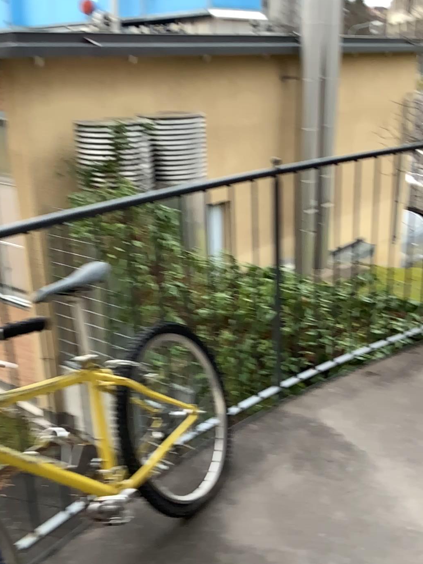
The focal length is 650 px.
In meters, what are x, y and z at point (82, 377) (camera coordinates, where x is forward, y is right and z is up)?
(1.85, -0.37, -0.27)

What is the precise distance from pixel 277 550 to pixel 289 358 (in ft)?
3.55

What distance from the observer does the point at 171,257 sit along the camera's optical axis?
7.64 feet

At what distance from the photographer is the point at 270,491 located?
2.25 m

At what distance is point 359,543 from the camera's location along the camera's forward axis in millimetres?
2000

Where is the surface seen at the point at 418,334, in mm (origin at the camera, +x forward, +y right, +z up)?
(3254, 1028, -261)

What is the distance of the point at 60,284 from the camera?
186cm

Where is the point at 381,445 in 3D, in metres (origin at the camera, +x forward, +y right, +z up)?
(2.52, 0.66, -0.63)

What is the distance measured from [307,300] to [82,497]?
150 cm

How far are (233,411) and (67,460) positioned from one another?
2.84 feet

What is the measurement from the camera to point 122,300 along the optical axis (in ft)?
6.93

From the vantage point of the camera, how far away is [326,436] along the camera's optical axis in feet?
8.47

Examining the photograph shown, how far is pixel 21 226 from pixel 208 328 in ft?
3.23

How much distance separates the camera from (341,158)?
2931 mm

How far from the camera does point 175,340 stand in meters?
2.31

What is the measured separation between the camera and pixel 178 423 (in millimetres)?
2161
